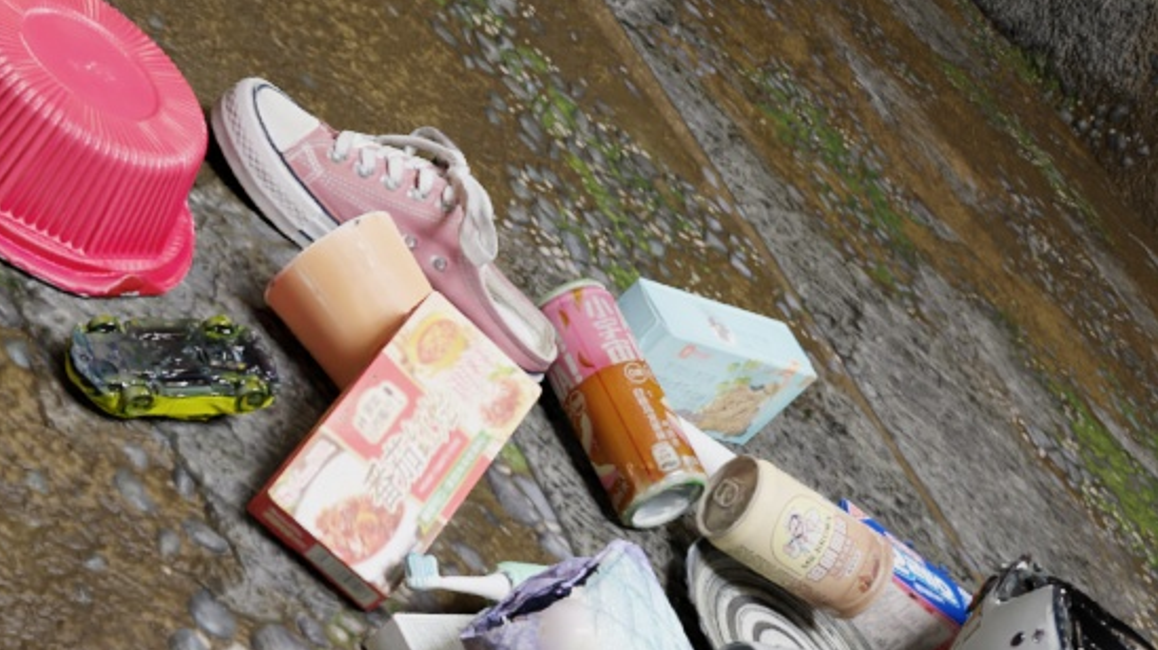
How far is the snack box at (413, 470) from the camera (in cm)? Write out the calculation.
Opposite edges: (494, 345), (308, 563)
Real size ≈ 13.6 cm
Size in the image = √((494 − 308)² + (563 − 345)²) = 287 px
Focal length ≈ 1940 px
Depth = focal length × real size / size in the image = 1940 × 13.6 / 287 = 91.9 cm
